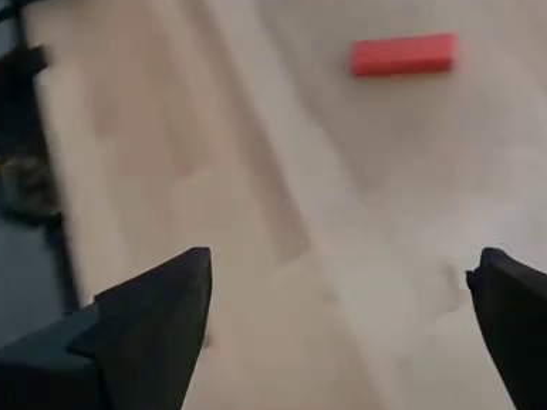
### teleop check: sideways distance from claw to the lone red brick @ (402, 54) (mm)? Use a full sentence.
To line the gripper up with the lone red brick @ (402, 54), it needs to move 63 millimetres to the right.

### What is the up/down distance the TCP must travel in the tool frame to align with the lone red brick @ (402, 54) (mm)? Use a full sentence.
Relative to where the jaws point in the wrist view, the lone red brick @ (402, 54) is 27 millimetres up.

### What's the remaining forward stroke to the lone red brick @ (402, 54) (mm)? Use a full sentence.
Counting only the direction the gripper points, the lone red brick @ (402, 54) is ahead of the jaw tips by 258 millimetres.

